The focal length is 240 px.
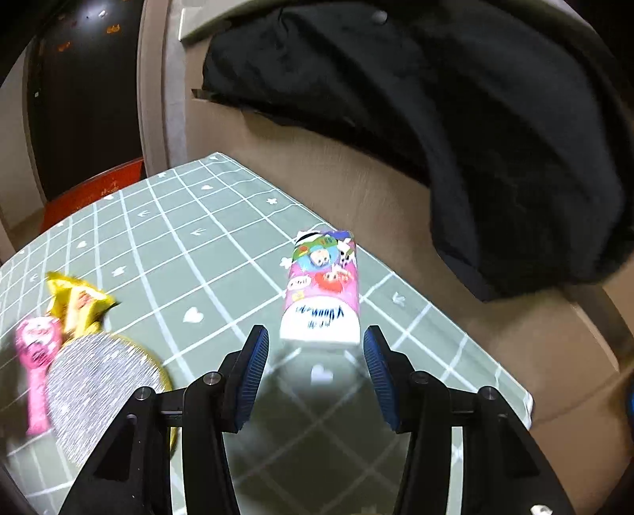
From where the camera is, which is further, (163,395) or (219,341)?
(219,341)

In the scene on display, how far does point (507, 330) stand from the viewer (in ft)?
0.521

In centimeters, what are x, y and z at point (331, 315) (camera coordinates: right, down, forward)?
(1.1, 3.2, 16.1)

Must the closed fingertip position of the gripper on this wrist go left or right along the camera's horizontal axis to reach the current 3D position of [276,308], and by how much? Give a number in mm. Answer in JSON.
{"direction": "left", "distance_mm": 32}

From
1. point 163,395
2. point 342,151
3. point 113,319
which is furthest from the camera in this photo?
point 342,151

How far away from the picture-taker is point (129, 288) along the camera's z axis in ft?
0.576

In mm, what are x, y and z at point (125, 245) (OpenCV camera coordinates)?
(-212, -26, 211)

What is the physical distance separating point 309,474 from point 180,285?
0.579ft

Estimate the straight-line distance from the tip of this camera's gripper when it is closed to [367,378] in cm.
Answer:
6.0

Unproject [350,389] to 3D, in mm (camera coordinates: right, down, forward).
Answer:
(24, 81, 150)

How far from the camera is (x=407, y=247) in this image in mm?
212

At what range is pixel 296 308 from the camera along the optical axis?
6.52 inches

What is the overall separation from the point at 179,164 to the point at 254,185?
1.566 feet

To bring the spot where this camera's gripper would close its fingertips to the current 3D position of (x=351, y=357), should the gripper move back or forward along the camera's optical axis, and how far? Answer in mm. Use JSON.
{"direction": "forward", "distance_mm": 37}

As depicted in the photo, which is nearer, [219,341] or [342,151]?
[219,341]

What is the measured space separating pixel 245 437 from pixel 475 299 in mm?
204

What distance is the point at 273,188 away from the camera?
31.6 centimetres

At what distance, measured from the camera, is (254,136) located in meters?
0.317

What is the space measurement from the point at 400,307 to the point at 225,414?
0.172 m

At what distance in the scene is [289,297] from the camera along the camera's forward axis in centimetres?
17.4

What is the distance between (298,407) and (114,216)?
0.323 meters

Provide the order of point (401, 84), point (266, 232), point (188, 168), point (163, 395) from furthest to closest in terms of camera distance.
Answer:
point (188, 168) > point (266, 232) > point (401, 84) > point (163, 395)

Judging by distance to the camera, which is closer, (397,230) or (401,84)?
(401,84)

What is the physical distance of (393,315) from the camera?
0.636ft

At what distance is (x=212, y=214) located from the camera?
26.2 centimetres

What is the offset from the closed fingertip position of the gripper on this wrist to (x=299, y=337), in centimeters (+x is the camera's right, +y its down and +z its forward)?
(-1.2, 0.8, 2.6)

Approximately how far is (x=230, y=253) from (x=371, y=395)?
0.173 meters
